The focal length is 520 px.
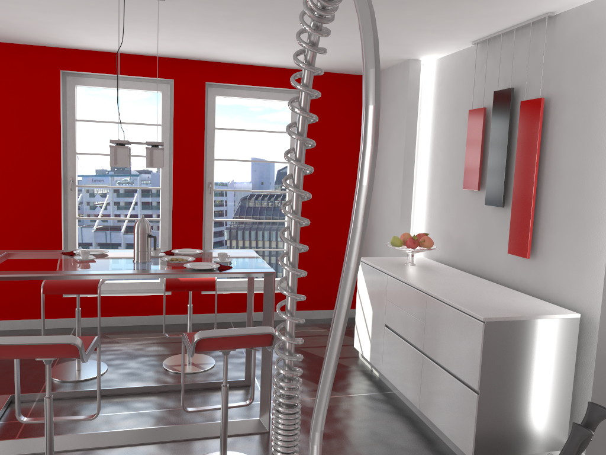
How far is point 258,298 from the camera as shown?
18.0ft

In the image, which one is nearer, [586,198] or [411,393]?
[586,198]

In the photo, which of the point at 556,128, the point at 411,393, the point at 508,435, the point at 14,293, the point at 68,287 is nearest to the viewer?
the point at 508,435

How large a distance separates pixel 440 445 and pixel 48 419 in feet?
7.11

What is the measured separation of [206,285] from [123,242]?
1596 millimetres

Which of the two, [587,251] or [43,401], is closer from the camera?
[587,251]

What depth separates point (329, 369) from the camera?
460mm

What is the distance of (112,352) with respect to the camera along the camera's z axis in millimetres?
4427

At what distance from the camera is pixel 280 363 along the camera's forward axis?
4.35 m

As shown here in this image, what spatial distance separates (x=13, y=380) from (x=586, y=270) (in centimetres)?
388

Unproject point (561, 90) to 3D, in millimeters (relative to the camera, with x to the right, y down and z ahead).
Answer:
(1545, -816, 3139)

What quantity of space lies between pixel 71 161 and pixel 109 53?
1072 mm

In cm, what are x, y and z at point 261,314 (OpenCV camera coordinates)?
(-44, 92, 551)

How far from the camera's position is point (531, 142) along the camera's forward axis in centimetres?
330

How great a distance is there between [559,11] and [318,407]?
3.38m

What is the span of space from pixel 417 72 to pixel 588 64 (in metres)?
1.85

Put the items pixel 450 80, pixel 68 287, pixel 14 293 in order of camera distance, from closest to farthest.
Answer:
pixel 68 287, pixel 450 80, pixel 14 293

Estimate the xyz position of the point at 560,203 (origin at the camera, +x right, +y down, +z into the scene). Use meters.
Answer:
(1.54, -0.14, 3.13)

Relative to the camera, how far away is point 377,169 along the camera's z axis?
5279 mm

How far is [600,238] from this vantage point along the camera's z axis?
284cm

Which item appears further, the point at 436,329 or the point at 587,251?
the point at 436,329

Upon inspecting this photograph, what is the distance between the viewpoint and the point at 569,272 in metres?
3.06

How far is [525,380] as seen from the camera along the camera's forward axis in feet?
9.32
